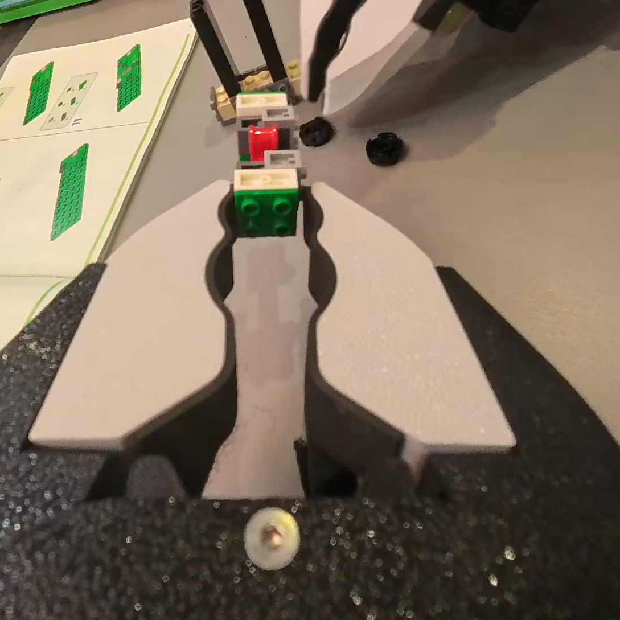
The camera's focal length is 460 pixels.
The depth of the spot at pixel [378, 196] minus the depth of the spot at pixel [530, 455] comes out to 5 inches.
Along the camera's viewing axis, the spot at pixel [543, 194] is 7 inches out.
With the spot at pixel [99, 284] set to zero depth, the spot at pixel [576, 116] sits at 4 inches.
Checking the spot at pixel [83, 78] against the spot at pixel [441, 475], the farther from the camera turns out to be the spot at pixel [83, 78].
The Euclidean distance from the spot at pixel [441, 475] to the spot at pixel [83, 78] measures 13 inches.
